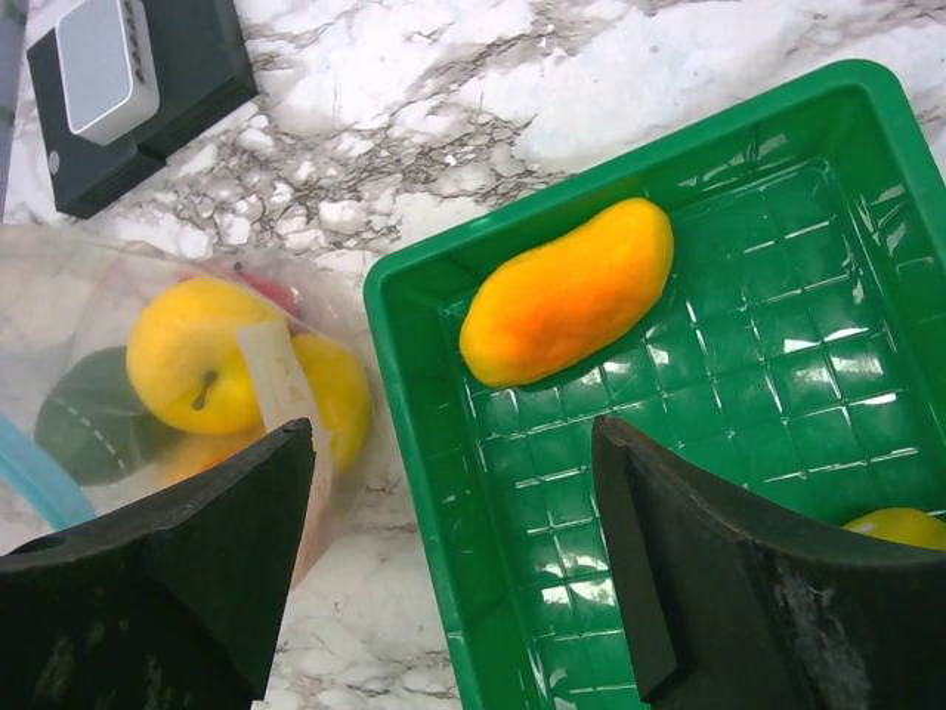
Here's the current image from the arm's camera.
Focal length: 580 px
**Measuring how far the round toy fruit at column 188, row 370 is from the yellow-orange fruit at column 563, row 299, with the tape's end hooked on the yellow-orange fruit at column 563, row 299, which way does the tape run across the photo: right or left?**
left

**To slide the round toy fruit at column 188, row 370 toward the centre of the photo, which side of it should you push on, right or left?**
left

